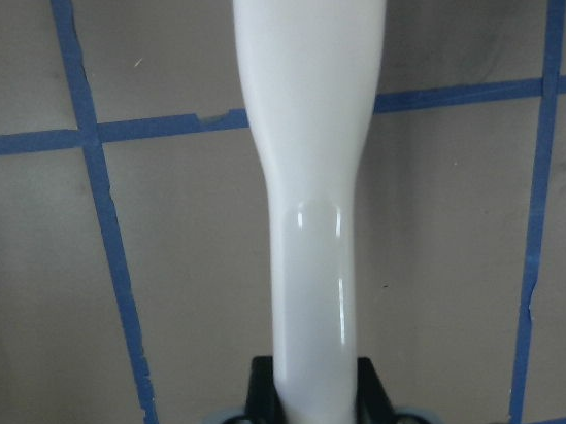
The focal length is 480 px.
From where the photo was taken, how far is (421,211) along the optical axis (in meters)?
0.275

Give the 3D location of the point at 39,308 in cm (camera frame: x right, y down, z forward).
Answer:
(-13.8, 5.5, 26.8)

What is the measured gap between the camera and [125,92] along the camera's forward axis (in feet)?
0.773

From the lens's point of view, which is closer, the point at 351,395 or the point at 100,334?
the point at 351,395

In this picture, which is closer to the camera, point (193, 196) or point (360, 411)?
point (360, 411)

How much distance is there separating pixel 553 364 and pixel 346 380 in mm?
276

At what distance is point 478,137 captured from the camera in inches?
10.39

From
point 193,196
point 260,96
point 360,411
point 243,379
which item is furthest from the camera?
point 243,379

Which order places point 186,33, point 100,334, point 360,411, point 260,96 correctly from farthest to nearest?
point 100,334
point 186,33
point 360,411
point 260,96

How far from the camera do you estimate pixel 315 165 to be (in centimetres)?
10.5

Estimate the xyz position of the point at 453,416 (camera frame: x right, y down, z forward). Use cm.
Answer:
(11.7, 14.1, 32.9)

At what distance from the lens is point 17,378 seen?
11.09 inches

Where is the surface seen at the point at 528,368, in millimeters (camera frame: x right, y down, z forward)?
(166, 106, 323)

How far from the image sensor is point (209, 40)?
0.761ft

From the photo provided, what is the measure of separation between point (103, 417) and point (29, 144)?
0.571 ft

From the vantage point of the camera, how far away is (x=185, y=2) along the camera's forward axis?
0.225m

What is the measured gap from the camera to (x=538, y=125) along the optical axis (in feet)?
0.872

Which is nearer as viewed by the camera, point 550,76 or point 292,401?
point 292,401

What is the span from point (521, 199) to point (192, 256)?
19.4 cm

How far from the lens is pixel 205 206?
26.0 cm

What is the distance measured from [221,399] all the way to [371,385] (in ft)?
0.628

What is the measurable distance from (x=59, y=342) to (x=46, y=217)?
77 mm

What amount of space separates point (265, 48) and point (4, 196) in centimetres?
20.2
